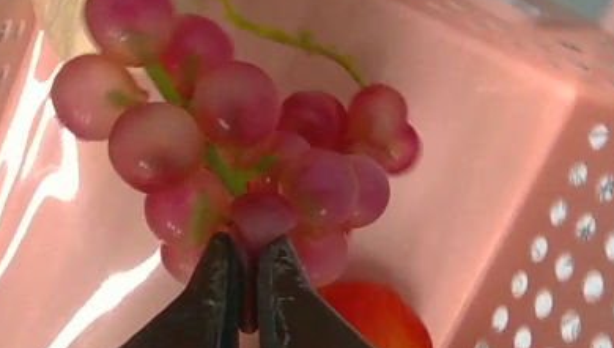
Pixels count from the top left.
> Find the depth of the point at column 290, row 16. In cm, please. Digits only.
23.7
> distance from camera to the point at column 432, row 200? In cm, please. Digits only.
26.4
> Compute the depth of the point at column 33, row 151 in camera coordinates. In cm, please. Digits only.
23.1
